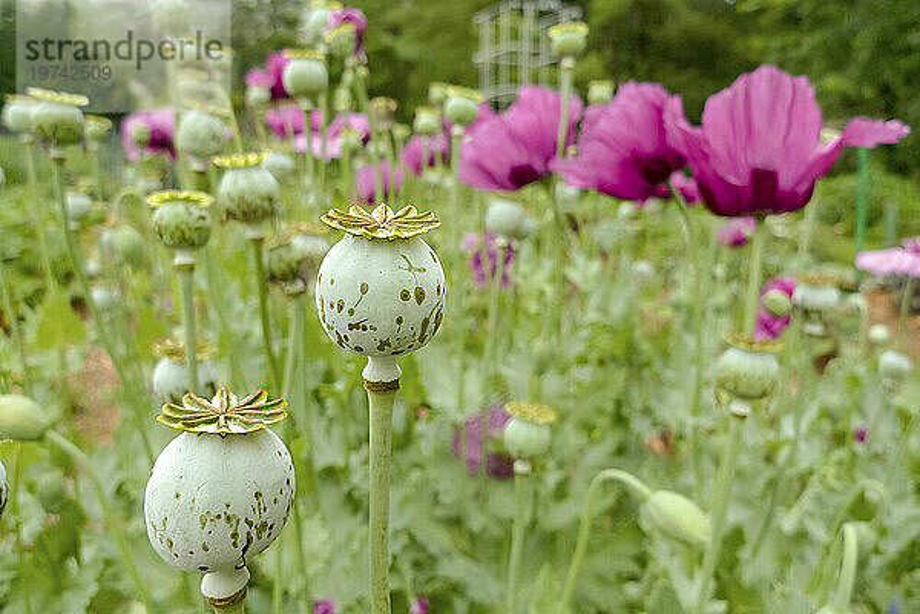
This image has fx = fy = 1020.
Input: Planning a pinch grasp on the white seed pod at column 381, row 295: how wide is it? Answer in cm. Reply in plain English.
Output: The span of the white seed pod at column 381, row 295 from edge to edge is 3.8 centimeters.
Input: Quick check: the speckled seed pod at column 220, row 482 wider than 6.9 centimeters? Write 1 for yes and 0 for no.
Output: 0
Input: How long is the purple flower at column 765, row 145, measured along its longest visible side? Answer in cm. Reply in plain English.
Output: The physical length of the purple flower at column 765, row 145 comes to roughly 10.6 centimeters.
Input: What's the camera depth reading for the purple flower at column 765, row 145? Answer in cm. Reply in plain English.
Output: The range from the camera to the purple flower at column 765, row 145 is 46.5 centimeters.
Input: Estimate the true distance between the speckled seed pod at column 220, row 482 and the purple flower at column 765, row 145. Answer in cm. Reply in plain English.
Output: The Euclidean distance from the speckled seed pod at column 220, row 482 to the purple flower at column 765, row 145 measures 29.7 centimeters.
